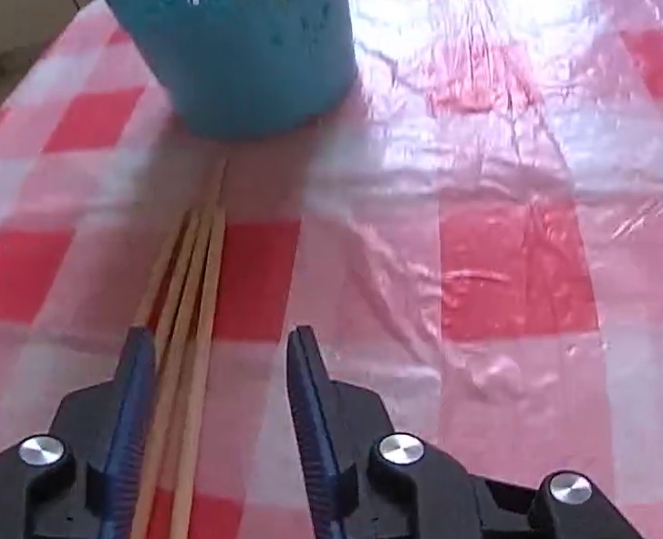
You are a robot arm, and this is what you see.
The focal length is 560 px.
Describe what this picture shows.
A gripper with two dark jaws is held over a few thin wooden sticks lying on a shiny red-and-white checked tablecloth, with the lower part of a blue container behind them.

By how much does the camera's distance to the spot at x=450, y=316 exceed its distance to the spot at x=369, y=457 in inches? Round it. Tell me briefly.
My estimate is 4 inches.

Is the red-and-white checked table located at x=538, y=255 less than 4 inches out from the lens? (Y/N)
N

For this image, determine the depth of the spot at x=621, y=465. [inches] Round it. Tell me briefly.
It's about 6 inches away.

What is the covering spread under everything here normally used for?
Protecting and decorating a table

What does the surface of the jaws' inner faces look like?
The inner faces of the jaws have fine ridges running across them.

